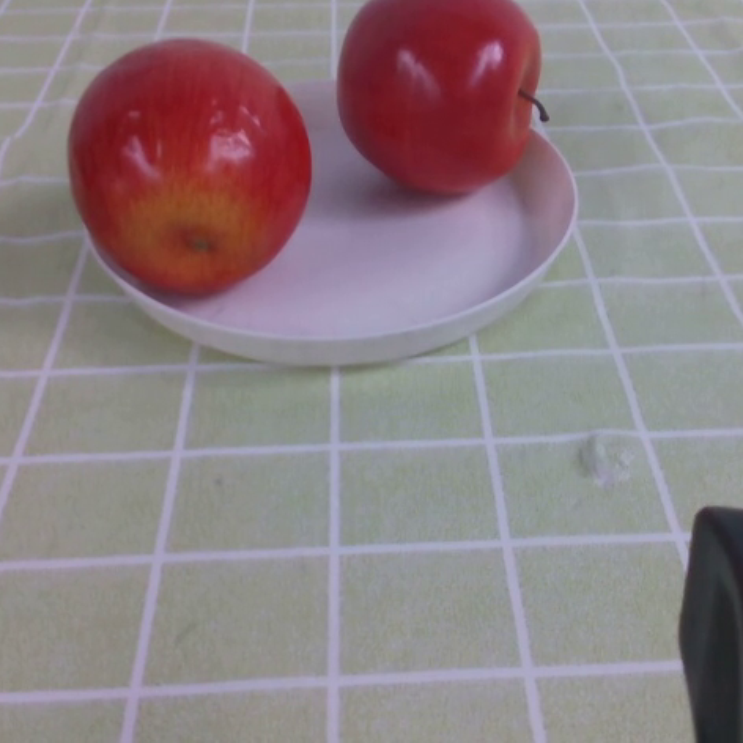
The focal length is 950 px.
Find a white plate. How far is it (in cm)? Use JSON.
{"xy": [386, 274], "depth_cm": 36.1}
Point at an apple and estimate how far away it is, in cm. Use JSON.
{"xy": [191, 148], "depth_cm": 29.7}
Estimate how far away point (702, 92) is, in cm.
47.5
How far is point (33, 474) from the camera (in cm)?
29.2
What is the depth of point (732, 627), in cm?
8.9
